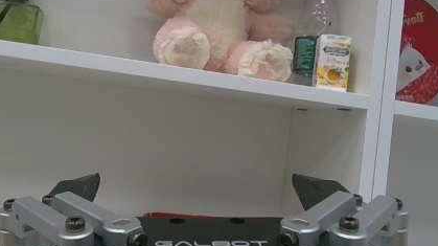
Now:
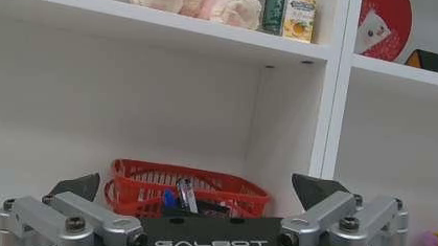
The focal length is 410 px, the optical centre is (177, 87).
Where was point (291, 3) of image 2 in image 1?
[323, 49]
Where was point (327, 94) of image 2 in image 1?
[369, 146]
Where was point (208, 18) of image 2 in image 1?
[236, 69]
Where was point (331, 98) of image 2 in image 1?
[374, 150]
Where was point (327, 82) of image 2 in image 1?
[369, 132]
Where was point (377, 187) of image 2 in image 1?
[427, 231]
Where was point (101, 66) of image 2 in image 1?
[127, 116]
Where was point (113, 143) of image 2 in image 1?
[142, 196]
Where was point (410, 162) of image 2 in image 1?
out of view
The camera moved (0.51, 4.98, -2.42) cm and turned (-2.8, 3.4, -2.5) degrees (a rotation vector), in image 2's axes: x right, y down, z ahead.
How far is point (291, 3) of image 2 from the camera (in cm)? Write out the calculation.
Match in image 1: (323, 49)
Lens distortion: small
Without the rotation = (323, 49) rotated by (2.8, -3.4, 2.5) degrees = (299, 35)
Parallax in y = 35 − 3 = 32 px
Pixels from centre = 35 − 87 = -52 px
Depth = (focal length × move down − pixels from centre × move ahead) ÷ parallax = (410 × 4.98 − (-52) × (-2.42)) ÷ 32 = (2041.8 − 125.84) ÷ 32 = 1915.96 ÷ 32 = 59.9 cm
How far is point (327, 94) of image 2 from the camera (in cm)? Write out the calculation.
Match in image 1: (369, 146)
Lens distortion: small
Without the rotation = (369, 146) rotated by (2.8, -3.4, 2.5) degrees = (337, 132)
Parallax in y = 132 − 94 = 38 px
Pixels from centre = 132 − 87 = 45 px
Depth = (focal length × move down − pixels from centre × move ahead) ÷ parallax = (410 × 4.98 − 45 × (-2.42)) ÷ 38 = (2041.8 − (-108.9)) ÷ 38 = 2150.7 ÷ 38 = 56.6 cm
